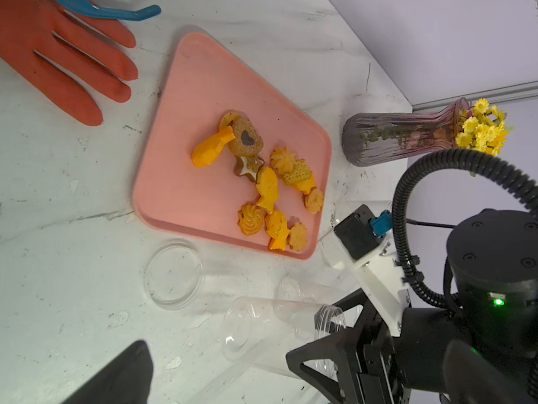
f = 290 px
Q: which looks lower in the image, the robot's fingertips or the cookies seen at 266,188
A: the robot's fingertips
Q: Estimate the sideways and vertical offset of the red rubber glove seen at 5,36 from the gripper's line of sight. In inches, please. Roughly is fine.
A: 9 inches left, then 3 inches up
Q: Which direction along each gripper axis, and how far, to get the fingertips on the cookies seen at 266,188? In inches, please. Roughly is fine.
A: 2 inches left, then 4 inches down, then 12 inches forward
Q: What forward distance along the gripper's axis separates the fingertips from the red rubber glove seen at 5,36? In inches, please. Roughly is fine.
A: 7 inches
